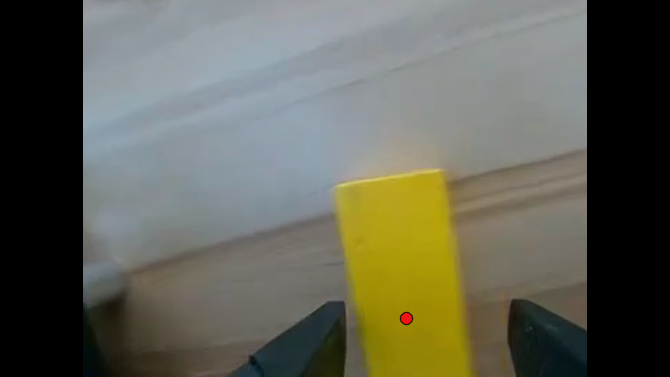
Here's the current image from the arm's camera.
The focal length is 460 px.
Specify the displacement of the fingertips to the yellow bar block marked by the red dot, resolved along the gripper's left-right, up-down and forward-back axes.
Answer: 0.7 centimetres left, 0.4 centimetres up, 0.5 centimetres back
